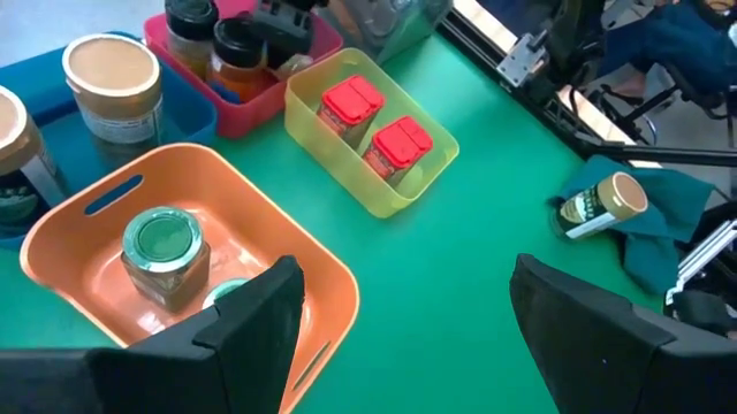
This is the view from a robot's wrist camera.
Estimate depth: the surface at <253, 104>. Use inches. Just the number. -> 14.8
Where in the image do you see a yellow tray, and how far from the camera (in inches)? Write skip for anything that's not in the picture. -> <347, 185>, 16.8 in
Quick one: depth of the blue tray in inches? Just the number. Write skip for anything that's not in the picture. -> 14.0
